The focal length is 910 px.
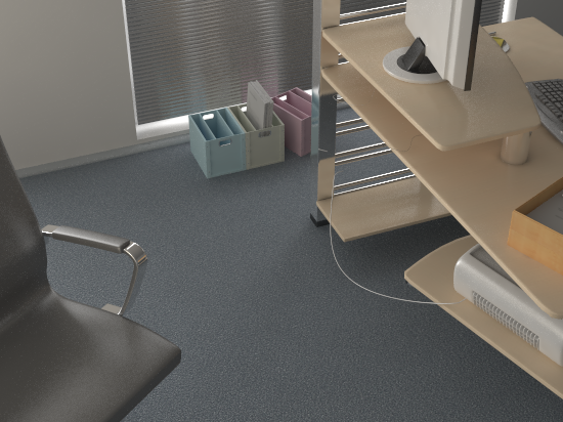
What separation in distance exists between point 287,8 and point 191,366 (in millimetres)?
1833

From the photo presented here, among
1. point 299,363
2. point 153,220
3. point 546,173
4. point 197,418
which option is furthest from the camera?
point 153,220

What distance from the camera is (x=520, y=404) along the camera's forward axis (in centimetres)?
299

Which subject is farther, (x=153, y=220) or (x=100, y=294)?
(x=153, y=220)

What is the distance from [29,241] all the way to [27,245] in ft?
0.04

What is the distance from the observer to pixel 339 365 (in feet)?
10.2

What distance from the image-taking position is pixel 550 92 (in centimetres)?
309

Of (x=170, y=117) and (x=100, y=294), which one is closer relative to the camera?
(x=100, y=294)

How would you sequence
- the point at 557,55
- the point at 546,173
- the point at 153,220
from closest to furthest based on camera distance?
the point at 546,173
the point at 557,55
the point at 153,220

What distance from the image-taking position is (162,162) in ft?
13.5

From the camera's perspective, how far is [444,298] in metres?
2.97

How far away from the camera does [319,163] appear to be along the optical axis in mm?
3539

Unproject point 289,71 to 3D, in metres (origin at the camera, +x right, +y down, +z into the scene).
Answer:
(0.04, -0.68, 4.36)

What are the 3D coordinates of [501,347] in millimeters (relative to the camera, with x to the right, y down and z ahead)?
(661, 410, 2796)

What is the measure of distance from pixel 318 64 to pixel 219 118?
2.98 ft

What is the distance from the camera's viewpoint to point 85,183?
157 inches

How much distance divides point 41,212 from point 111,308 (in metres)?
1.36

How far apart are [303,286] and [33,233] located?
4.02 feet

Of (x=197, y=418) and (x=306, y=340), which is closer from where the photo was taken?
(x=197, y=418)

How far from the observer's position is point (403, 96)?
2.80m

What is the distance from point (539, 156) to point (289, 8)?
173 centimetres

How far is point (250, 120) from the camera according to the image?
4129 millimetres

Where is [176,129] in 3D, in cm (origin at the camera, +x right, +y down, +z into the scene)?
(-49, -38, 425)
